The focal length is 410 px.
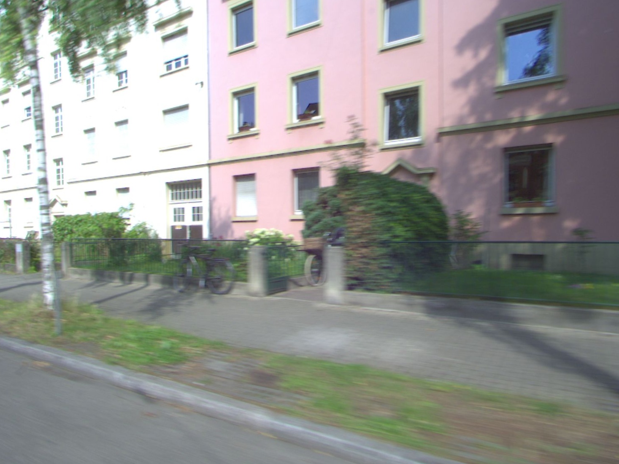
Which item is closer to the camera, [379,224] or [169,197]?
[379,224]

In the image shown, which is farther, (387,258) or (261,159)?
(261,159)

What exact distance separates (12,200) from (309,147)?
24057 millimetres

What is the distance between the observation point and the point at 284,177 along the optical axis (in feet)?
50.0

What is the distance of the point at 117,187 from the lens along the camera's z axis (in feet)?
67.7

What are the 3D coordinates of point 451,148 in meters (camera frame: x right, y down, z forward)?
(4.09, -2.31, 12.15)

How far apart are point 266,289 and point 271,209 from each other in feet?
24.7

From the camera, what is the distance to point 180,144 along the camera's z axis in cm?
1837

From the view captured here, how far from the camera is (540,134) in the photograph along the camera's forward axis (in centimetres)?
1103

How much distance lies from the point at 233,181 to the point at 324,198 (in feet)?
17.2

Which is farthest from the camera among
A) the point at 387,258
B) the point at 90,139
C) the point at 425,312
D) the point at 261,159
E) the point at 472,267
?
the point at 90,139

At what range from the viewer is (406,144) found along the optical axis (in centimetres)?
1313

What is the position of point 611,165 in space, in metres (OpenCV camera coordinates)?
(7.23, -1.54, 10.28)

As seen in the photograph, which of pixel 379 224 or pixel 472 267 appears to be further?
pixel 472 267

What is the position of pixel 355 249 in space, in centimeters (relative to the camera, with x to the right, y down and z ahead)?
(81, 29, 731)

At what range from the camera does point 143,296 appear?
887cm

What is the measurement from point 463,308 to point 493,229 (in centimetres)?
610

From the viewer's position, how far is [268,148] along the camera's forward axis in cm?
1558

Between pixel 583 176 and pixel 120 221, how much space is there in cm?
1704

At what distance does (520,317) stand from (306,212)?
25.8ft

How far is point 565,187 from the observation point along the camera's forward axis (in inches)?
424

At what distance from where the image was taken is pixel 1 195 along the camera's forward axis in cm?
2752

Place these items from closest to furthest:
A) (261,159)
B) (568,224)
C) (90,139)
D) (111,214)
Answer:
(568,224) < (261,159) < (111,214) < (90,139)
